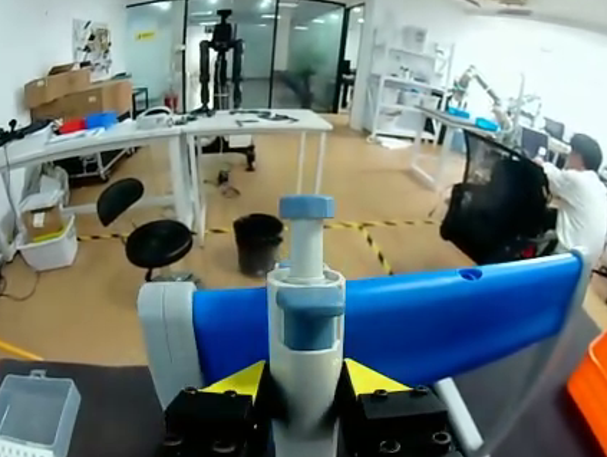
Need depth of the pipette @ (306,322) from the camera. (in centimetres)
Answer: 8.5
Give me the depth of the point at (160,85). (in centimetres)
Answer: 461.2
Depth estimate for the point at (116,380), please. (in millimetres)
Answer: 308
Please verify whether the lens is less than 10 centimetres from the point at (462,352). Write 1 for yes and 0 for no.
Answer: 0
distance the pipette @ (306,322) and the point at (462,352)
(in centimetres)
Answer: 11.8
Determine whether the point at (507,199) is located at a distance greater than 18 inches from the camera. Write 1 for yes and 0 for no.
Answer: 1
